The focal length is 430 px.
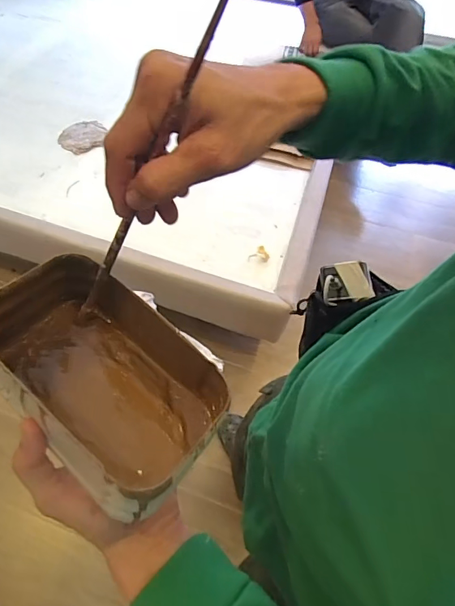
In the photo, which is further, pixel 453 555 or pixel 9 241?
pixel 9 241

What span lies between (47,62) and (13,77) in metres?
0.21

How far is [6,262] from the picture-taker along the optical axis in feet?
5.09

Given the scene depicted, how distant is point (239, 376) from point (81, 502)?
1183mm

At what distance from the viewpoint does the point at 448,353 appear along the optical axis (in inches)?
11.63

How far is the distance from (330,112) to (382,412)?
204mm

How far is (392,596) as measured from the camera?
274 mm

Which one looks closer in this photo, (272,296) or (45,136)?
(272,296)

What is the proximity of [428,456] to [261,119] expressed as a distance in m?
0.22

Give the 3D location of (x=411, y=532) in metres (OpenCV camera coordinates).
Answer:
(0.101, 0.125, 0.273)

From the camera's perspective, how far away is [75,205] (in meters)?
1.33

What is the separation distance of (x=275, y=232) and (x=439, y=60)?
1.01 m

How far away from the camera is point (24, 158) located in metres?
1.38

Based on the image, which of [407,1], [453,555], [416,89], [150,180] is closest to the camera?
[150,180]

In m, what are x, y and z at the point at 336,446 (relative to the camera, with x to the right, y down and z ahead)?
(0.076, 0.099, 0.335)

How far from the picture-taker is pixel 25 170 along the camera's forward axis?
1359mm

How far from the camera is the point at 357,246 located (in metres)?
1.88

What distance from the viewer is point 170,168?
0.22 metres

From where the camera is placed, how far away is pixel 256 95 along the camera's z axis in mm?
223

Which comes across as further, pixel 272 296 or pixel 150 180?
pixel 272 296

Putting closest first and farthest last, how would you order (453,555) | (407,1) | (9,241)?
(453,555) → (9,241) → (407,1)

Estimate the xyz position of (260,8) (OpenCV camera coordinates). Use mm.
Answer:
(188, -1651, 2229)

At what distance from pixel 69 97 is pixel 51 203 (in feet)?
1.79
